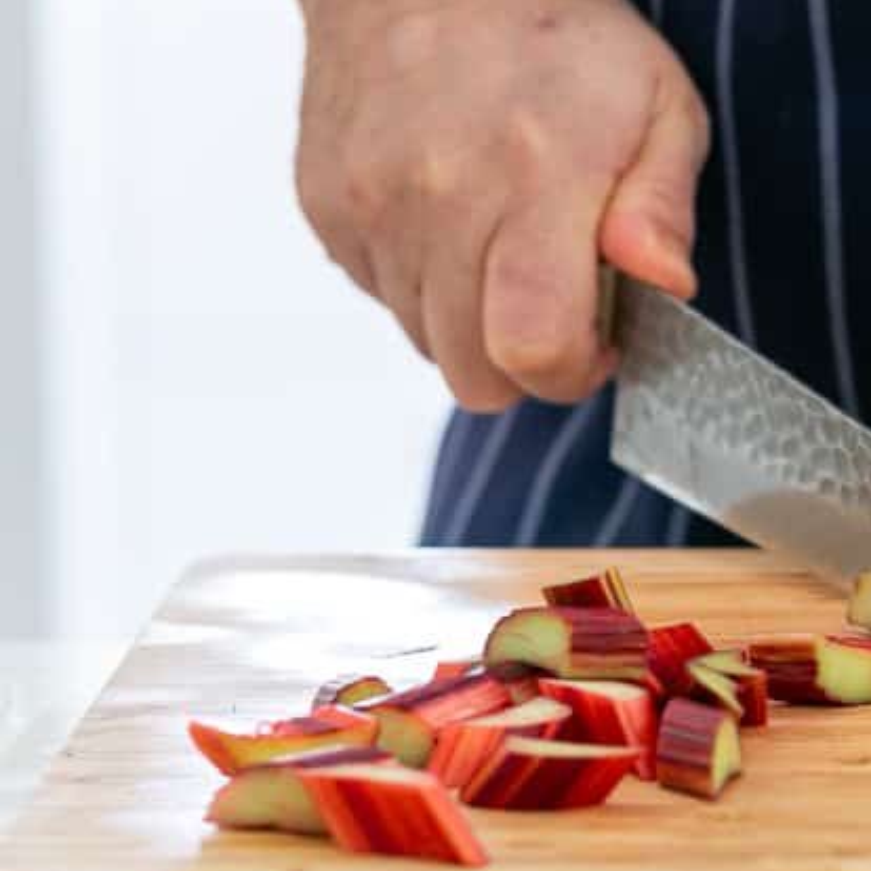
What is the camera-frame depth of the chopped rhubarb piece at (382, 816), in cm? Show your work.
Edge pixels: (301, 776), (487, 861)
True size across the line of sight ≈ 3.8 cm
Size in the image = √((487 - 301)² + (861 - 776)²) = 205 px
Focal length ≈ 5410 px
Distance = focal length × true size / size in the image = 5410 × 3.8 / 205 = 100.3 cm
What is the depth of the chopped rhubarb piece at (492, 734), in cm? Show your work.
Edge pixels: (438, 781), (556, 701)
True size across the line of sight ≈ 2.8 cm
Size in the image = √((556 - 438)² + (781 - 701)²) = 143 px
Distance = focal length × true size / size in the image = 5410 × 2.8 / 143 = 105.9 cm
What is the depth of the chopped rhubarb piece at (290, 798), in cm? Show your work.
Edge pixels: (216, 790), (392, 760)
True size across the line of sight ≈ 3.4 cm
Size in the image = √((392 - 216)² + (790 - 760)²) = 179 px
Distance = focal length × true size / size in the image = 5410 × 3.4 / 179 = 102.8 cm
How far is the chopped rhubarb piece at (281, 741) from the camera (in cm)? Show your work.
Edge pixels: (192, 747), (374, 733)
True size across the line of sight ≈ 3.6 cm
Size in the image = √((374 - 192)² + (747 - 733)²) = 183 px
Distance = focal length × true size / size in the image = 5410 × 3.6 / 183 = 106.4 cm
